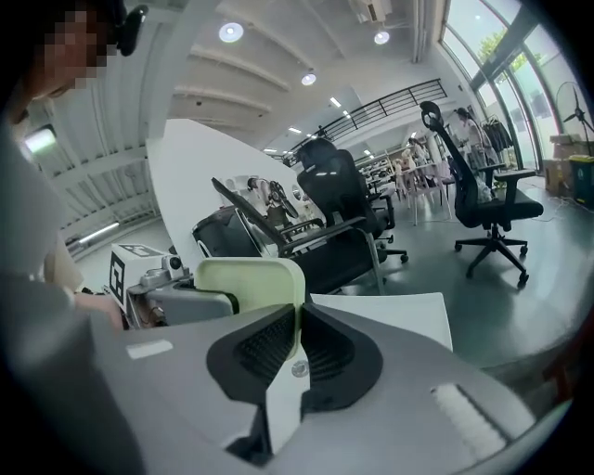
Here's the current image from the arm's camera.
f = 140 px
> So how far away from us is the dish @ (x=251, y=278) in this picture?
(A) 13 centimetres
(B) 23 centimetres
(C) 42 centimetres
A
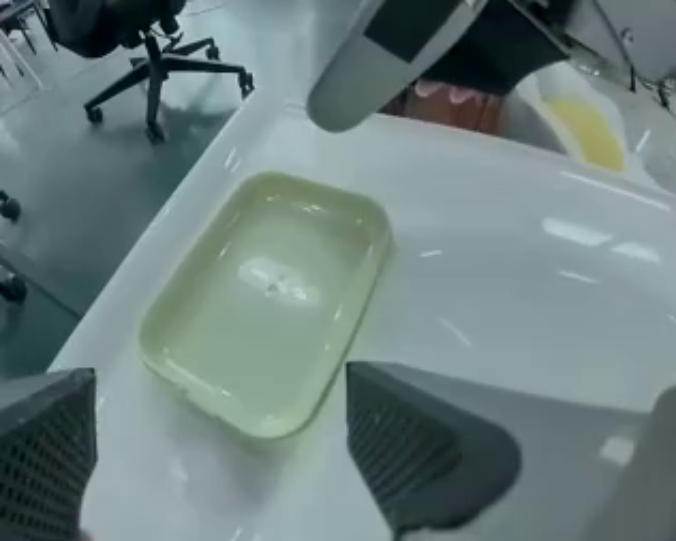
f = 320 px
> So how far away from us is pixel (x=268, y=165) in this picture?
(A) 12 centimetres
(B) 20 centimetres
B
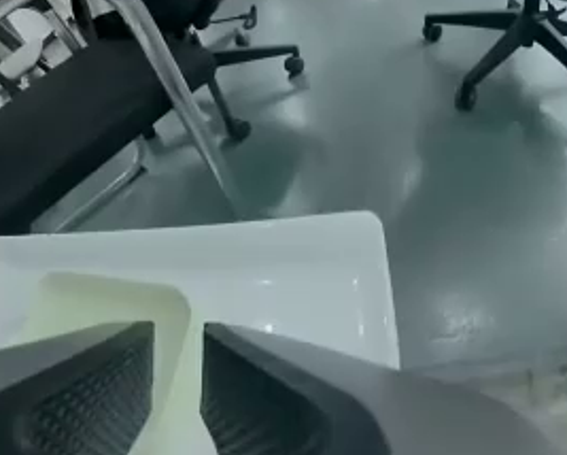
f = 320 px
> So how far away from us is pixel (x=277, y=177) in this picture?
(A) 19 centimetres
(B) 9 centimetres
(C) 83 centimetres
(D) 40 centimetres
C
